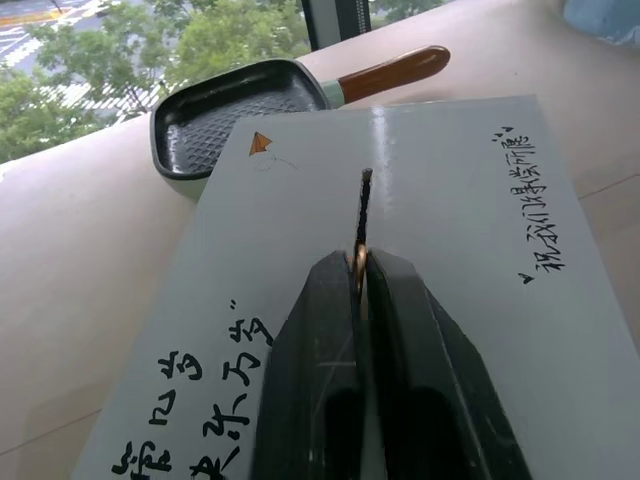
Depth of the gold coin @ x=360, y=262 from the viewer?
It's 0.093 meters away.
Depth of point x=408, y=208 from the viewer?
It's 0.128 meters away.
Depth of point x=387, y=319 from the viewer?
It's 0.071 meters away.
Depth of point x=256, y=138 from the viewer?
It's 0.165 meters away.
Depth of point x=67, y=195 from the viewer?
It's 0.456 meters away.
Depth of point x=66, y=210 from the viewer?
It's 0.435 meters away.
